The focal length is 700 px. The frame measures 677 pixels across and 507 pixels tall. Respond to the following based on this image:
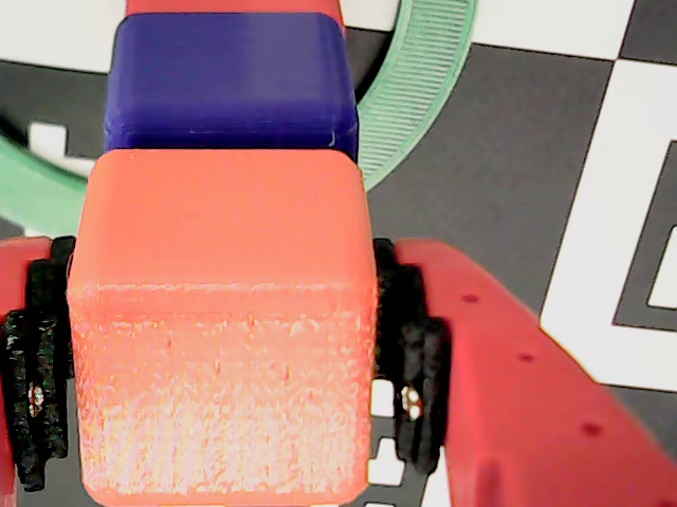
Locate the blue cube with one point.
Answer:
(226,86)

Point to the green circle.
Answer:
[413,94]

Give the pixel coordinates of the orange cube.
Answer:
(222, 316)

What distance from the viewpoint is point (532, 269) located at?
176 mm
